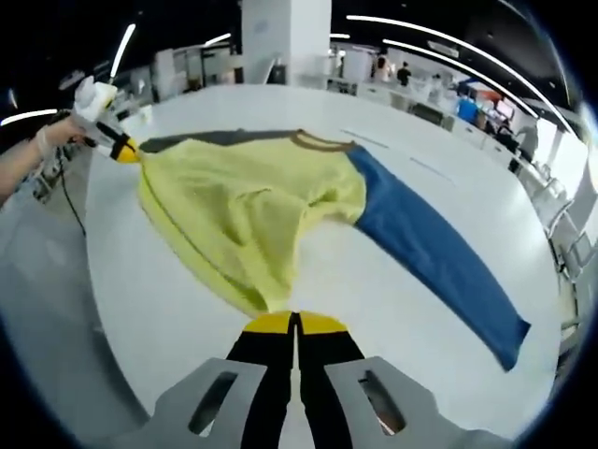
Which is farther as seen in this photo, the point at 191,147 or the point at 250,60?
the point at 250,60

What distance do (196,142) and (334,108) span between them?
51.0 centimetres

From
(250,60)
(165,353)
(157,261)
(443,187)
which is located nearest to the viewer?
(165,353)

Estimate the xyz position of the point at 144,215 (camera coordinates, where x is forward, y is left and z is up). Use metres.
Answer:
(0.226, 0.218, 0.014)

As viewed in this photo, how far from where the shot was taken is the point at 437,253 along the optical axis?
189 mm

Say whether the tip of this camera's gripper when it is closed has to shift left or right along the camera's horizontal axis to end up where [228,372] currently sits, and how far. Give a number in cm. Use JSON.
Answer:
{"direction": "left", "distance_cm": 3.7}

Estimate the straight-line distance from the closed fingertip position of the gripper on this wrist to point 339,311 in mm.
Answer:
40

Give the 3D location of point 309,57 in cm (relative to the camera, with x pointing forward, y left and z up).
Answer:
(218.7, -21.2, 251.7)

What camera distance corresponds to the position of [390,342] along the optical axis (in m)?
0.130

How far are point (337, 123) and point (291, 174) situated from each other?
31.0cm

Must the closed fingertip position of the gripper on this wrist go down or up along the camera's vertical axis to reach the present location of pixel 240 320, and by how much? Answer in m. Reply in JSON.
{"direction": "down", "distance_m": 0.022}

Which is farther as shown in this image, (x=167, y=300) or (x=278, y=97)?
(x=278, y=97)

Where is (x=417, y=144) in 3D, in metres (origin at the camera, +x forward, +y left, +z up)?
(0.436, -0.332, 0.220)

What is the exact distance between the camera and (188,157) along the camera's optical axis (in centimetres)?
29.0

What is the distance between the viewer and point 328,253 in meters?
0.194

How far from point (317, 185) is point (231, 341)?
0.681 feet

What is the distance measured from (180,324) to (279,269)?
0.339ft

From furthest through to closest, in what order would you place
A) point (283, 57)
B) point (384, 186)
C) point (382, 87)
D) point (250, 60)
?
point (250, 60), point (283, 57), point (382, 87), point (384, 186)

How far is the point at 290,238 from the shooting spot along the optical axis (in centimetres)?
17.8

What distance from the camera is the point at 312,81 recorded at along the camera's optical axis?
8.283 ft

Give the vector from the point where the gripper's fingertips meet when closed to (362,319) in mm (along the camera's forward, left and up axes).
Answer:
(19, -45, -24)

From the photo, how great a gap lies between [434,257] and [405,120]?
27.02 inches

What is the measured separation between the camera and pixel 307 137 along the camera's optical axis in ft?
1.274

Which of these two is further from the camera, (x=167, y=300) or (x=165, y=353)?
(x=167, y=300)

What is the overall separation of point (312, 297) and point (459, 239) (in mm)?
220

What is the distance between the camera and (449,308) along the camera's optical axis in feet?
0.474

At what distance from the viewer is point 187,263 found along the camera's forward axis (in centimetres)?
17.8
